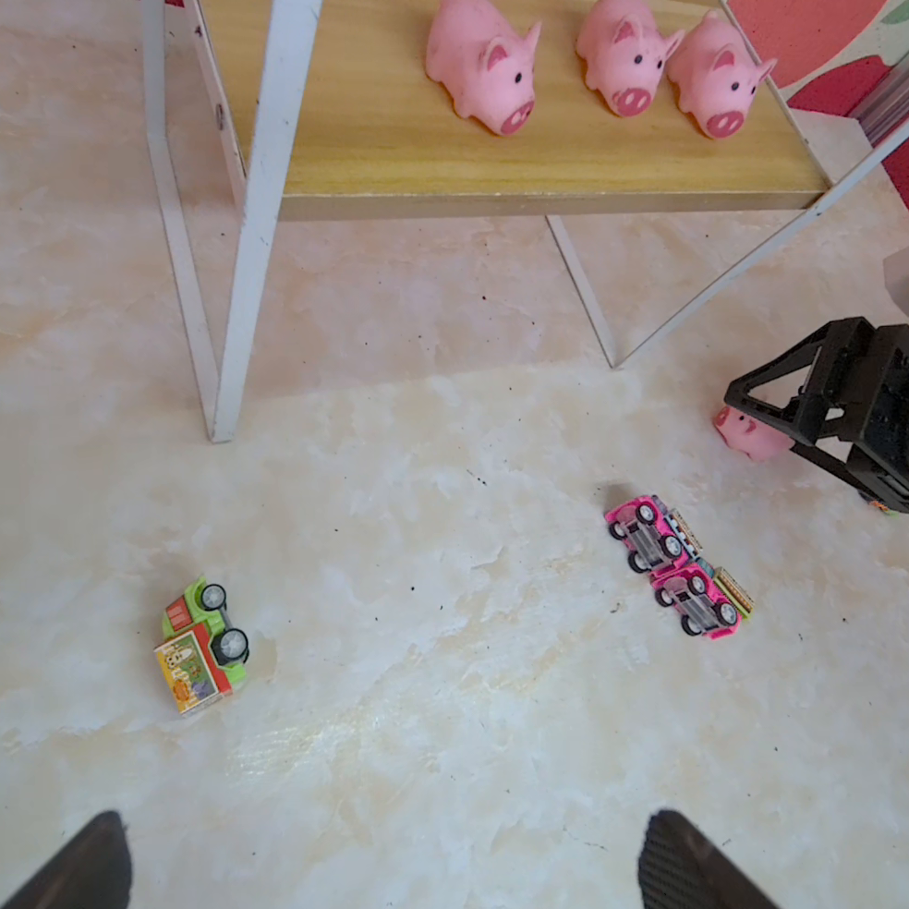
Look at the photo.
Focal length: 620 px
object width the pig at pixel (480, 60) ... 1.7 inches
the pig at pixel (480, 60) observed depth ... 8.7 inches
